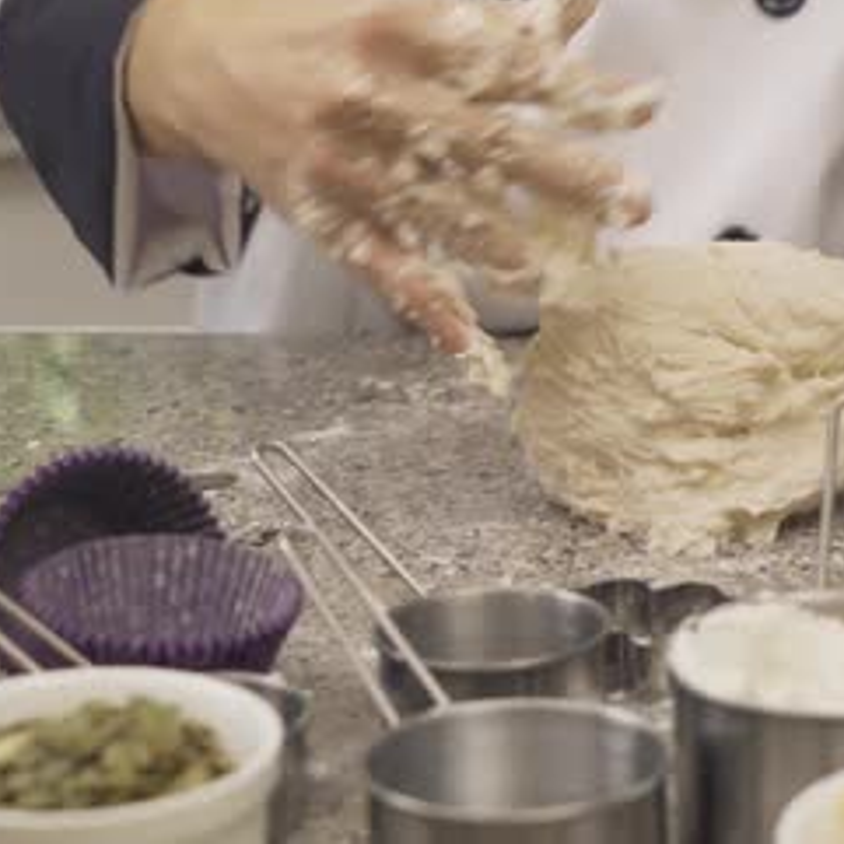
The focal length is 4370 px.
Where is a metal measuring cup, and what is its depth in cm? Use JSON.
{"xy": [471, 625], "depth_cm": 141.6}
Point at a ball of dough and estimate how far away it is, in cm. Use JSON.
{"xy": [705, 386], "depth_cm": 159.1}
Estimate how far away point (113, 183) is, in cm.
165.1
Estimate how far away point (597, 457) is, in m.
1.592
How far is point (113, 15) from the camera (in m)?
1.614
